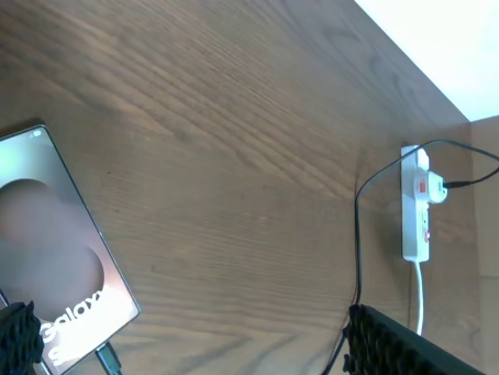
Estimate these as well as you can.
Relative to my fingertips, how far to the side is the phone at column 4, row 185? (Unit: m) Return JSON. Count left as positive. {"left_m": 0.128}
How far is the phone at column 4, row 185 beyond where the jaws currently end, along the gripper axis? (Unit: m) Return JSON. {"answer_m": 0.141}
